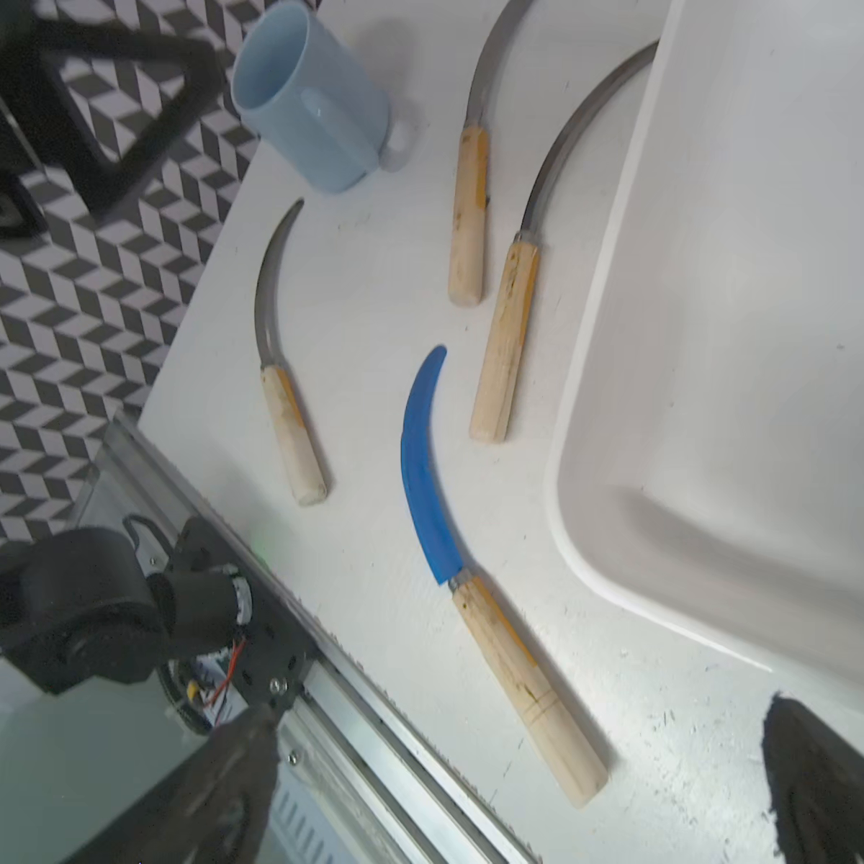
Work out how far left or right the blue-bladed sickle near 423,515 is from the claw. 1.8 in left.
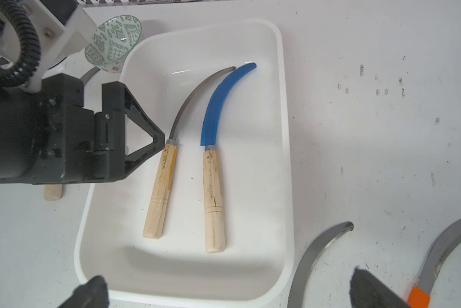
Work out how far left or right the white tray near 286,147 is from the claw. 3.3 in right.
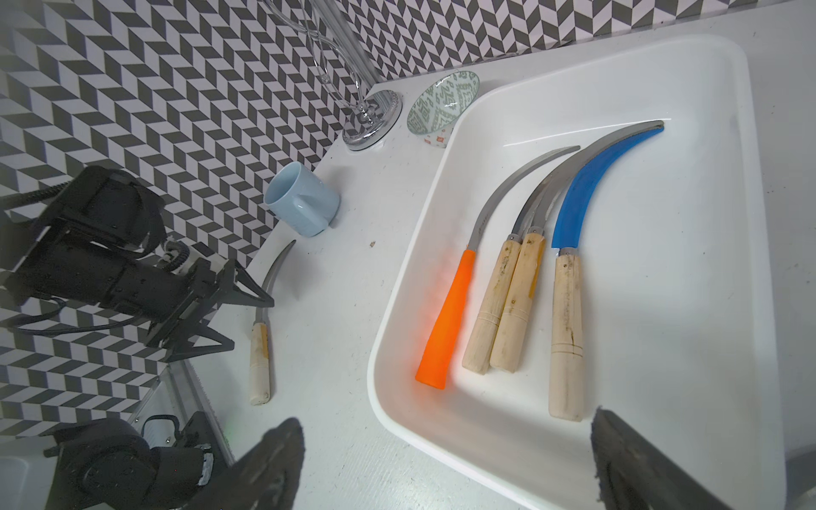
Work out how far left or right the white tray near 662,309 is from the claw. 7.1 in right.
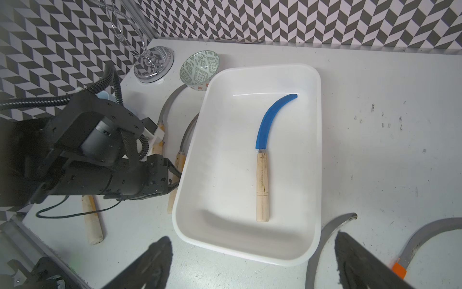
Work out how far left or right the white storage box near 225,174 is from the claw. 1.5 in left.
